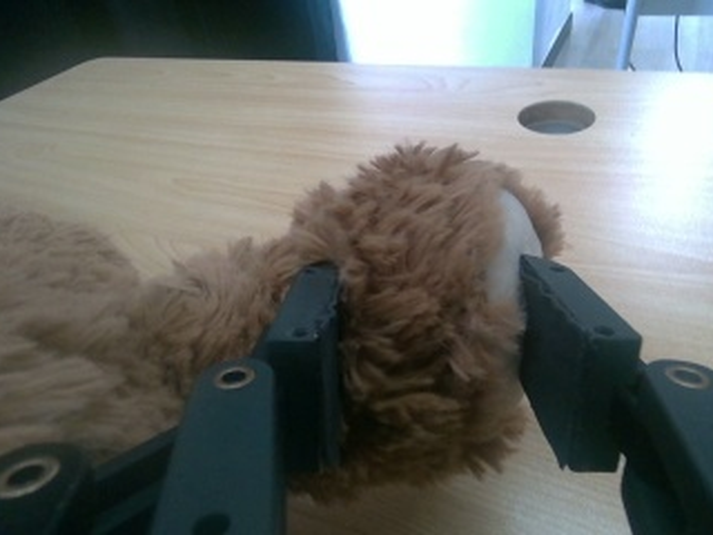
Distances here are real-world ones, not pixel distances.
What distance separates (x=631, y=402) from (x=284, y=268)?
7.0 centimetres

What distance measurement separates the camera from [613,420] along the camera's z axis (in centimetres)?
7.1

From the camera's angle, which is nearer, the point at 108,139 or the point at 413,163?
the point at 413,163

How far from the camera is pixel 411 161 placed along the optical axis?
0.375 ft

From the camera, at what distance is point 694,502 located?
0.05 metres

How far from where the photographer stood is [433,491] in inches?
5.98

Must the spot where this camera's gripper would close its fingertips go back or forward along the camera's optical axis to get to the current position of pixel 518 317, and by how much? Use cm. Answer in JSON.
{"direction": "back", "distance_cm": 2.1}

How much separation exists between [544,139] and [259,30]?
161.2cm

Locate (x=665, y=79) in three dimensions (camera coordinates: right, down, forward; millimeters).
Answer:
(223, -136, 334)

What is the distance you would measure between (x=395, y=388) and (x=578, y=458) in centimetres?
3.2

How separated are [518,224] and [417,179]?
2.4 cm

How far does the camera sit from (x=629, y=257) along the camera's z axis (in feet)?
0.69

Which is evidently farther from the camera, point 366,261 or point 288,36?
point 288,36

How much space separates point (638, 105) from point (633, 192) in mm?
105

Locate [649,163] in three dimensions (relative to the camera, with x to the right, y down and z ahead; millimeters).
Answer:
(166, -59, 262)

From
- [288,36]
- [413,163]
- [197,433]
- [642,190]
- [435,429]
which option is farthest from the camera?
[288,36]

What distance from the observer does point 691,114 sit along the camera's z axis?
293 mm

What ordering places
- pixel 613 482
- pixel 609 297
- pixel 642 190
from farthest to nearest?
pixel 642 190
pixel 609 297
pixel 613 482

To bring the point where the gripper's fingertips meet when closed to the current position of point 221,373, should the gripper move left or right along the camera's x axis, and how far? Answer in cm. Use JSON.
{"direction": "left", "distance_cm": 3.5}

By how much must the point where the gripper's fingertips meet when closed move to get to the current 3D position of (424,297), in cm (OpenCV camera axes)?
(-0.4, -0.1, -2.3)

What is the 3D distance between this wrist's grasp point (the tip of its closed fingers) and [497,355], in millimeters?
27

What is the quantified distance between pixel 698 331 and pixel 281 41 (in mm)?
1820

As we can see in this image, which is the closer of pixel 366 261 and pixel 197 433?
pixel 197 433

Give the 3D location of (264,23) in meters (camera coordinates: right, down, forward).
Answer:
(-0.312, -0.832, 1.667)

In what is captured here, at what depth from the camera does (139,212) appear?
30.9cm

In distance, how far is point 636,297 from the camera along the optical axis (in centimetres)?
19.4

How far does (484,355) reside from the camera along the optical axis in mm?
88
